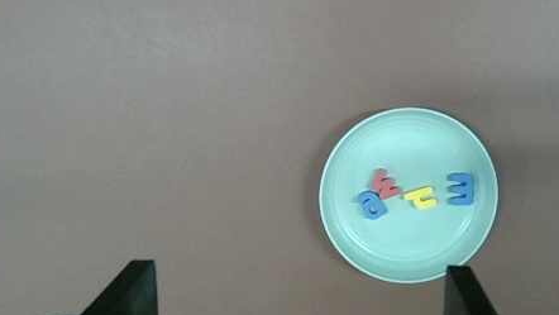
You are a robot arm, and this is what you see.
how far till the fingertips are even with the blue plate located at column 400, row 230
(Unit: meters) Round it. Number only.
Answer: 0.40
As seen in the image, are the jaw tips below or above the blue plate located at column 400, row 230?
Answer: below
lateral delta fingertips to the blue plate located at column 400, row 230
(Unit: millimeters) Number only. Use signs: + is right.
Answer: 88
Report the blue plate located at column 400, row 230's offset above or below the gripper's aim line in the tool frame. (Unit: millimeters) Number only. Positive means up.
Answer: -120
